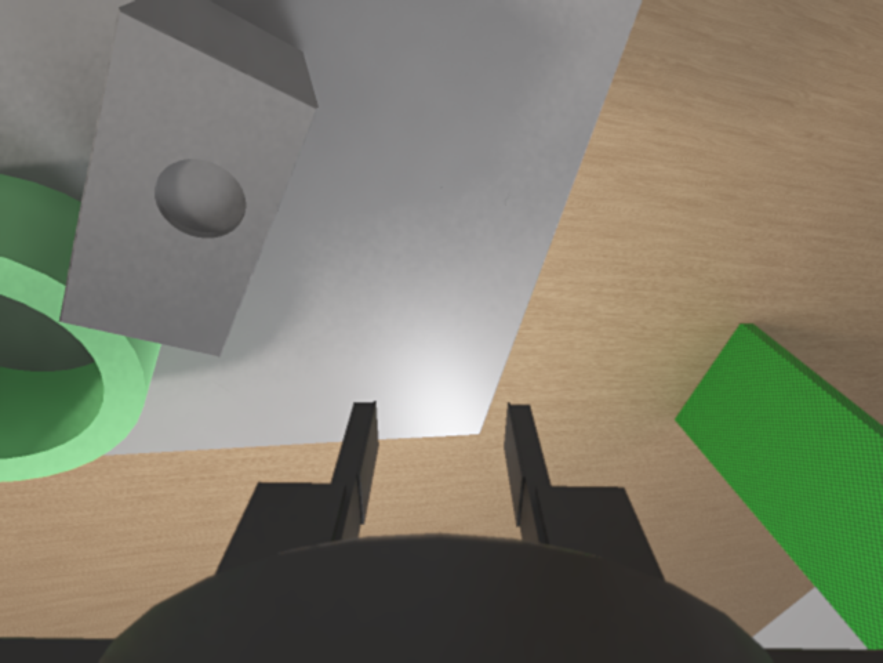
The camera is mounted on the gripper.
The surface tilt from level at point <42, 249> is 90 deg.
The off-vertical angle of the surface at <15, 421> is 0 deg.
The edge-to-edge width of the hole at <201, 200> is 1.9 centimetres.
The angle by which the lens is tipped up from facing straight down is 41 deg.
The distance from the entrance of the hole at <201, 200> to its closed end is 0.3 centimetres.
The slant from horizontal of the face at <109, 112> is 0 deg.
